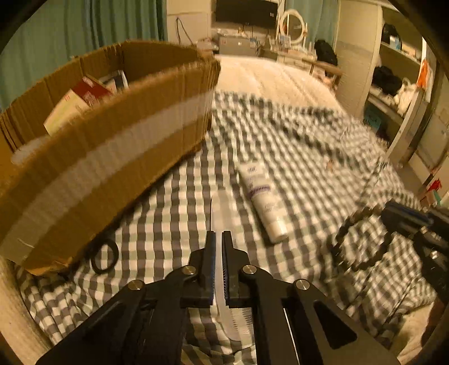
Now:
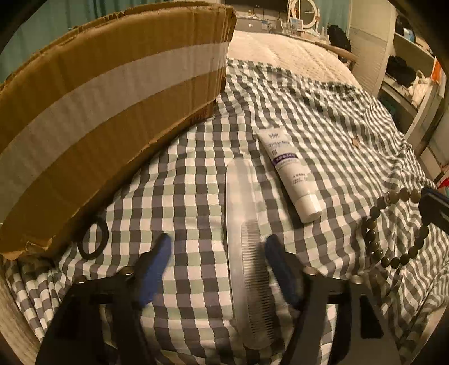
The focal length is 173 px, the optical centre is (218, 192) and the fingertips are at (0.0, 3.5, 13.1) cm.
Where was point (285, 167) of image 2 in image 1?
[259, 198]
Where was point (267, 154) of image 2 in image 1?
[245, 186]
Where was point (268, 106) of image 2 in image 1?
[249, 139]
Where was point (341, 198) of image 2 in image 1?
[308, 220]
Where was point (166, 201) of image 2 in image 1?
[165, 227]
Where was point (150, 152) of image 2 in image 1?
[149, 186]
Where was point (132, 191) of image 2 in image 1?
[136, 218]
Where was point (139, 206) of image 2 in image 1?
[142, 231]
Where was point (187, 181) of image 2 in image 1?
[181, 211]
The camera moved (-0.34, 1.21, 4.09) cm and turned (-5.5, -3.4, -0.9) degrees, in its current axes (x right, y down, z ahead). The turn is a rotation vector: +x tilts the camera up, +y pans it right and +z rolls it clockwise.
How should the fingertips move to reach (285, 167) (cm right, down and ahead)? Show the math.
Match in image 1: (259, 198)
Lens distortion: too large to triangulate
Estimated depth ≈ 14.5 cm
Right of the camera ≈ 6.0 cm
Down from the camera ≈ -2.2 cm
From the fingertips = (right, down, depth) - fingertips = (6.0, -2.2, 14.5) - (0.0, 3.5, 13.1) = (6.0, -5.7, 1.4) cm
Between the fingers? no
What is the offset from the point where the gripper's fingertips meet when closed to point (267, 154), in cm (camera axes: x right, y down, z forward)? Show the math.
Match in image 1: (245, 186)
Lens distortion: too large to triangulate
Estimated depth ≈ 17.0 cm
Right of the camera ≈ 5.0 cm
Down from the camera ≈ -3.9 cm
From the fingertips = (right, down, depth) - fingertips = (5.0, -3.9, 17.0) - (0.0, 3.5, 13.1) = (5.0, -7.4, 3.9) cm
Between the fingers? no
